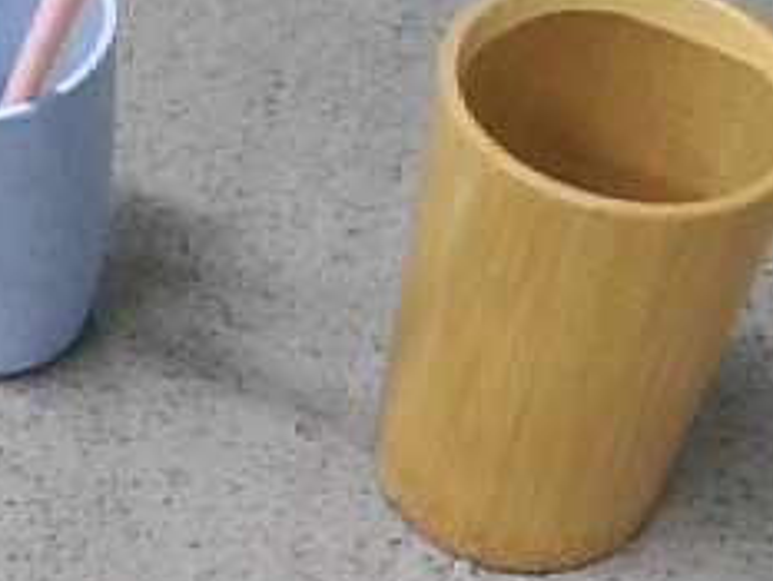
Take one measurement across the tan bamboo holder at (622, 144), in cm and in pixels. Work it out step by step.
Physical size ≈ 7.7 cm
Opposite edges: (420, 201), (726, 337)
Size in pixels = sqrt((726 - 420)^2 + (337 - 201)^2) = 335 px
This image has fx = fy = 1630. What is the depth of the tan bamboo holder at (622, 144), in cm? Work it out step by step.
Distance = focal length * physical size / size in pixels = 1630 * 7.7 / 335 = 37.5 cm
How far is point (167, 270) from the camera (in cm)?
49.7
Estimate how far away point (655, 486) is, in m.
0.423
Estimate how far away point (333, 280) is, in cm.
49.6
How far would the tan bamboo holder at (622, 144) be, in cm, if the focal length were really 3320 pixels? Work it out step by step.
Distance = focal length * physical size / size in pixels = 3320 * 7.7 / 335 = 76.3 cm
